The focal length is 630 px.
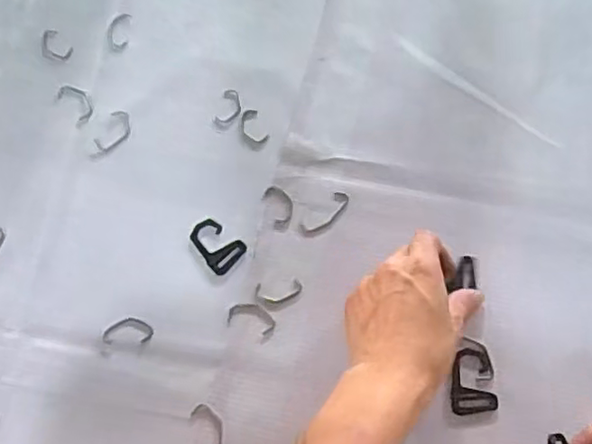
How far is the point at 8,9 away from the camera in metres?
0.567

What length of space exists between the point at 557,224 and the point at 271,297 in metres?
0.215

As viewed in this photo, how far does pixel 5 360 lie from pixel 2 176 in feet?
0.474

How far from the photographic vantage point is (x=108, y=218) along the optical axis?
486 millimetres

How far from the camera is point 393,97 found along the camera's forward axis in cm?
51.1

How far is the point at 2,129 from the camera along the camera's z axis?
1.698ft

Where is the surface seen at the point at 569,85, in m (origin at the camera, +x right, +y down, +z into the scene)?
(0.220, -0.110, 0.496)

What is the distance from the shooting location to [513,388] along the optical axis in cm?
41.4

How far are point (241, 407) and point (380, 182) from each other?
0.192 m

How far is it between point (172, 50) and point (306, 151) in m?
0.152

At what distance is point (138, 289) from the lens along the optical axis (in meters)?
0.461

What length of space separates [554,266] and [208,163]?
270mm

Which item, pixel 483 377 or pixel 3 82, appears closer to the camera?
pixel 483 377

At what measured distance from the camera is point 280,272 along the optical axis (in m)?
0.459

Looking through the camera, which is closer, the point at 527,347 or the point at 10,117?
the point at 527,347

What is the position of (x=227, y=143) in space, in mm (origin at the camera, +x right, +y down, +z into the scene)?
(-54, -62, 502)

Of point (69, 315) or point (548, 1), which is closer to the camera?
point (69, 315)

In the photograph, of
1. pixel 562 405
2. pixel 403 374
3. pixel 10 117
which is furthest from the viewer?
pixel 10 117

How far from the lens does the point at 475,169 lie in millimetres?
476

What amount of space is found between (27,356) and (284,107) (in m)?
0.265

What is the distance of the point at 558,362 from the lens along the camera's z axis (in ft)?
1.382

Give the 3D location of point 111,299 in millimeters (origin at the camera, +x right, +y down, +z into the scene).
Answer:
(-132, 55, 460)

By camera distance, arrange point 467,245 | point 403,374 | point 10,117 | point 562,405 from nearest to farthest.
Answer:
point 403,374 < point 562,405 < point 467,245 < point 10,117
